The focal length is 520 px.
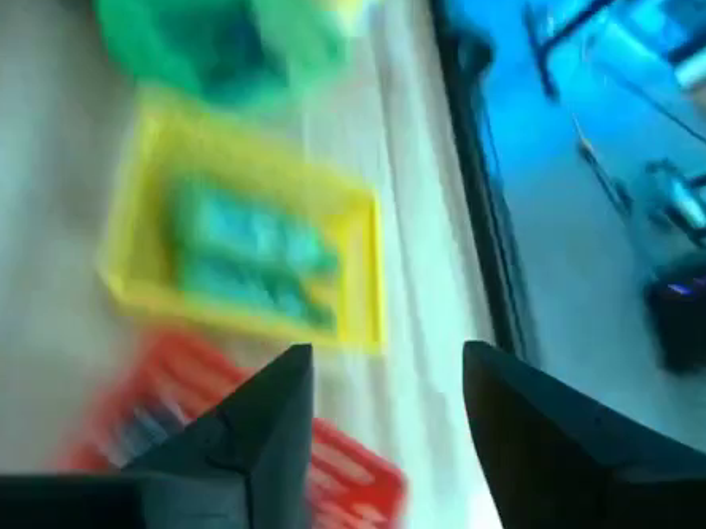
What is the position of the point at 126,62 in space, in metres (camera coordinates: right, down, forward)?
(-0.146, -0.129, 0.330)

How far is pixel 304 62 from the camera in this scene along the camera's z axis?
0.414 metres

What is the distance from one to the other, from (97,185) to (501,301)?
348 millimetres

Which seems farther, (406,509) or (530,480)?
(406,509)

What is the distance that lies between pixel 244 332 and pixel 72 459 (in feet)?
0.340

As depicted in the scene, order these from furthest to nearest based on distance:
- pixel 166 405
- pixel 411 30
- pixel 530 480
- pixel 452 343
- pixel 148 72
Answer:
pixel 411 30 → pixel 452 343 → pixel 148 72 → pixel 166 405 → pixel 530 480

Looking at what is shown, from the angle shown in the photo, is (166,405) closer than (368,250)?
Yes

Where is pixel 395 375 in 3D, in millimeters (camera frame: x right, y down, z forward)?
(31, 81, 376)

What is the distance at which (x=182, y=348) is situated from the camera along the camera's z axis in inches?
10.82

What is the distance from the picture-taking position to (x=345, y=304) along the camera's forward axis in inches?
13.14

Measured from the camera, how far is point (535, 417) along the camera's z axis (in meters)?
0.073

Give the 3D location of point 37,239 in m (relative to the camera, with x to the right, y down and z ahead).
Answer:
(-0.167, -0.013, 0.270)

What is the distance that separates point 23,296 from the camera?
0.847 ft

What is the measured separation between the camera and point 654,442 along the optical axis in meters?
0.064

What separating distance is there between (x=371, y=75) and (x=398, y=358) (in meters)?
0.293

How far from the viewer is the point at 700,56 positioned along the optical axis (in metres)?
3.706

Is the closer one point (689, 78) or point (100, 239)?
point (100, 239)

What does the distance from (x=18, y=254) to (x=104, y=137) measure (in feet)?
0.304

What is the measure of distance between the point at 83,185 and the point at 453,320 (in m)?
0.297

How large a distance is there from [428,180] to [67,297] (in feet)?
1.118

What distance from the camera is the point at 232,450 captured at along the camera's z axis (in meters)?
0.061

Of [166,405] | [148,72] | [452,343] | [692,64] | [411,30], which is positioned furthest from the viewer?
[692,64]

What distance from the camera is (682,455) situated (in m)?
0.061
